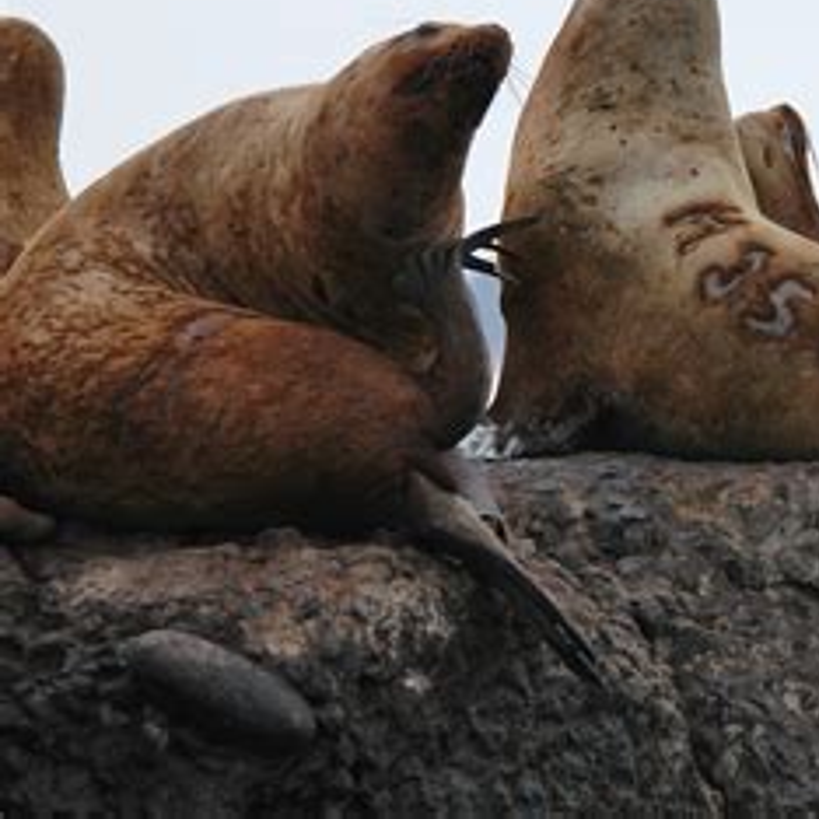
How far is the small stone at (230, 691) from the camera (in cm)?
1154.7
